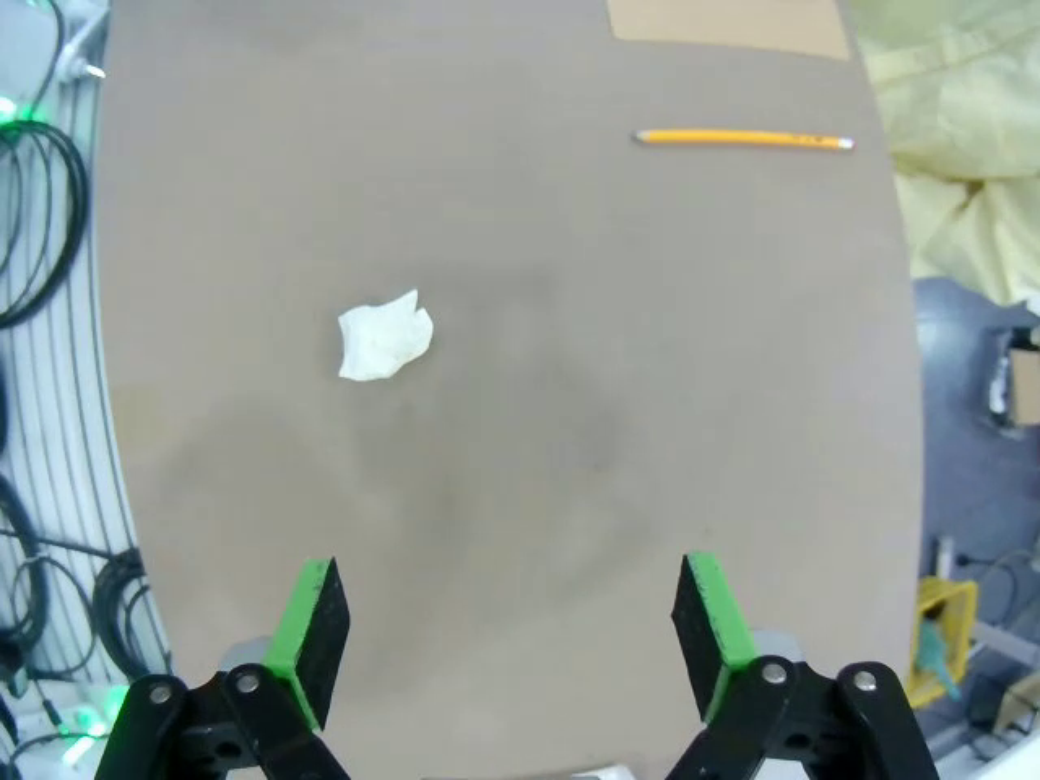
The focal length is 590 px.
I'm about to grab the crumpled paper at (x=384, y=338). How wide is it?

5.5 cm.

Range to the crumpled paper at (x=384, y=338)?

32.2 cm.

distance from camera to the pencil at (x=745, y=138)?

35.9 cm.

